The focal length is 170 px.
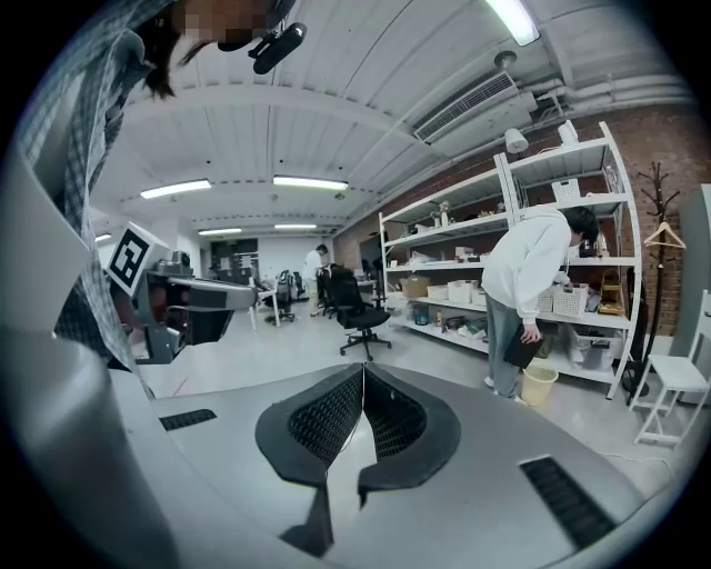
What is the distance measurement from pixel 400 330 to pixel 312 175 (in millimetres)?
3266

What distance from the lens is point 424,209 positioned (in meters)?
2.20

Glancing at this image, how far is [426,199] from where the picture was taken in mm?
1894

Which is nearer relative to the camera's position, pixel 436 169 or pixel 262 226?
pixel 436 169

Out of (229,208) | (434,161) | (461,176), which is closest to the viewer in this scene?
(461,176)

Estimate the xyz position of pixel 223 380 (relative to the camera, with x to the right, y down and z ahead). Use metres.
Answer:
(-1.528, 1.046, 1.395)

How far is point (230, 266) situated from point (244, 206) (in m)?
2.99

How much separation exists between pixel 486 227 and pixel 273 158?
317.5cm

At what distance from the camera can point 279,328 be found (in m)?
3.19

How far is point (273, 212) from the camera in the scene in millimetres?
4386

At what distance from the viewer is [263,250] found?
5711 millimetres

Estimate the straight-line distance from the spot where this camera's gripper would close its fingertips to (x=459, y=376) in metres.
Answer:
1.74

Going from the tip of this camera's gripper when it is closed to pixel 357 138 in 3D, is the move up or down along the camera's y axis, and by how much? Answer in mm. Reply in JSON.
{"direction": "up", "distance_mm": 2169}

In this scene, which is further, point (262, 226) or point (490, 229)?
point (262, 226)

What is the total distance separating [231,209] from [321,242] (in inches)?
131.22

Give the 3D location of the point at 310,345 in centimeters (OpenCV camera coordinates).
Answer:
(-75.9, 87.4, 235.6)

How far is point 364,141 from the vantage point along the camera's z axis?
2.00 metres

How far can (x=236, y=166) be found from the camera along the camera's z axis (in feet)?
6.59

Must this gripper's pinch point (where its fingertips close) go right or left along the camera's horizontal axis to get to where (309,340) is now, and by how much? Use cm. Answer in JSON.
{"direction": "left", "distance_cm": 82.2}

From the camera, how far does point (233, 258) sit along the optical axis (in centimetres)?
541.3

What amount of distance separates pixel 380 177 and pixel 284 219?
337.4 centimetres

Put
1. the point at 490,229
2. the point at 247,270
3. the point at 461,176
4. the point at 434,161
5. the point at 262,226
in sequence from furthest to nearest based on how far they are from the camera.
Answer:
the point at 247,270 > the point at 262,226 > the point at 434,161 > the point at 461,176 > the point at 490,229

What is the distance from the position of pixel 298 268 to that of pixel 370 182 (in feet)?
13.54

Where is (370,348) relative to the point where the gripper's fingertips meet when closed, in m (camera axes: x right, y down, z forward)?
(0.129, 0.772, 2.037)

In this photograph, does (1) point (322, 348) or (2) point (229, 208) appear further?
(2) point (229, 208)

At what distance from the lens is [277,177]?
2104 mm

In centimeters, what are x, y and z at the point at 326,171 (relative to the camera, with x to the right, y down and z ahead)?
(-66.0, -215.2, 272.2)
